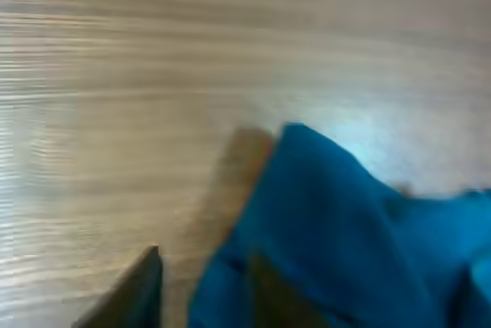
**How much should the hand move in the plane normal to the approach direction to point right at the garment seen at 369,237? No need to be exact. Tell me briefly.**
Shift 4 inches right and 3 inches down.

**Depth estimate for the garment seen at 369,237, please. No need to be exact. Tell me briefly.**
Depth: 8 inches.

